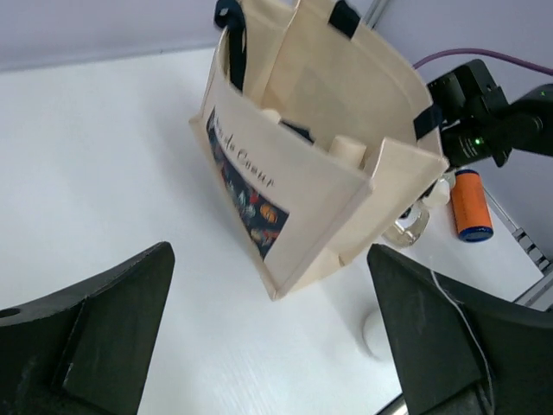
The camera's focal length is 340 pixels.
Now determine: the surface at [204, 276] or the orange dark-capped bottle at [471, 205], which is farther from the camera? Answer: the orange dark-capped bottle at [471, 205]
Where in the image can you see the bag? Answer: [346, 104]
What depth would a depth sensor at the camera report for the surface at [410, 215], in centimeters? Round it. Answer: 59 centimetres
